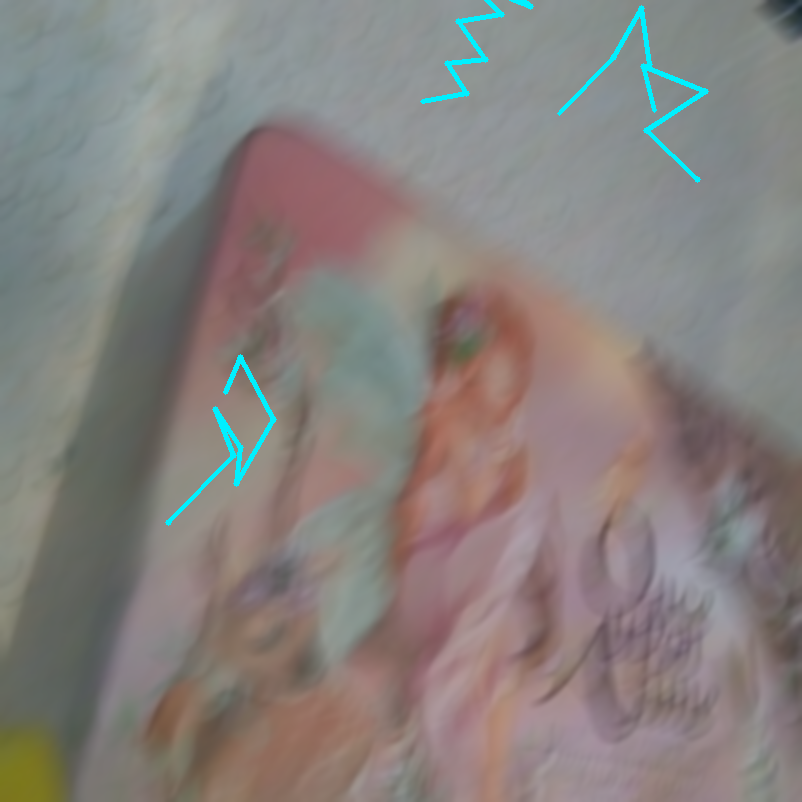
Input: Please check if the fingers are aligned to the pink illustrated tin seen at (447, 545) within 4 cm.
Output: yes
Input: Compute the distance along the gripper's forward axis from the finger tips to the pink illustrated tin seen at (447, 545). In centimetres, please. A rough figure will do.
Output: About 9 cm.
